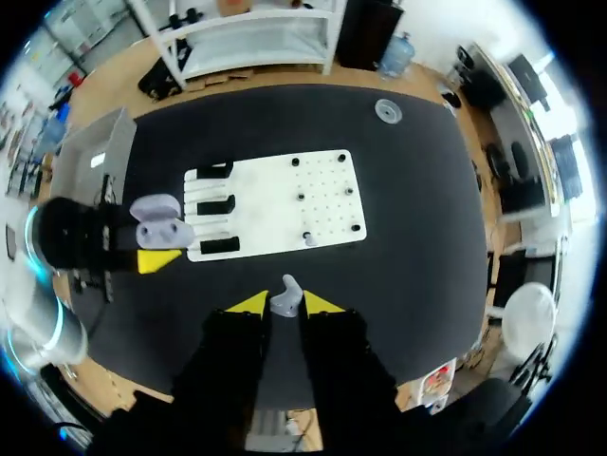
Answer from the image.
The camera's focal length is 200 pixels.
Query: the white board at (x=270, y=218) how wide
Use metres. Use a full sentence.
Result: The breadth of the white board at (x=270, y=218) is about 0.158 metres.
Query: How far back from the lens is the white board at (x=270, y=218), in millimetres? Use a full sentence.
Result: In this image, the depth of the white board at (x=270, y=218) is roughly 312 millimetres.
